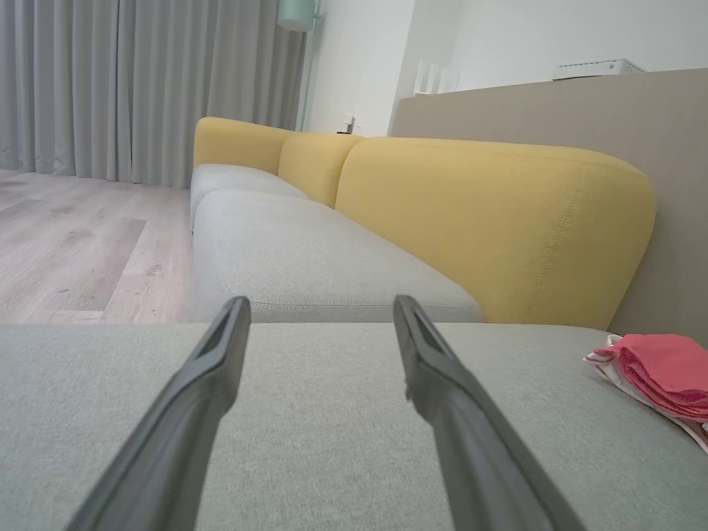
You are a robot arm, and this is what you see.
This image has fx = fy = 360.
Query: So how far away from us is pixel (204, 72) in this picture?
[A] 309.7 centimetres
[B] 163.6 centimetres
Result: A
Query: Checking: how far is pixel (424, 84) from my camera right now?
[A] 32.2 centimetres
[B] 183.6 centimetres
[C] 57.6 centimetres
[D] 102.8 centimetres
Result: B
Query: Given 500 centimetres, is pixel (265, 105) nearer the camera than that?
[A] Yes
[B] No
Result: A
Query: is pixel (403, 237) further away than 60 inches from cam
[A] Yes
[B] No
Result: B
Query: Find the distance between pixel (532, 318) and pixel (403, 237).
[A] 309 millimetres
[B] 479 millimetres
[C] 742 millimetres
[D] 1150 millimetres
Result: B
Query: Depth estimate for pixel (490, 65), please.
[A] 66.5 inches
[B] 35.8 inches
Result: A
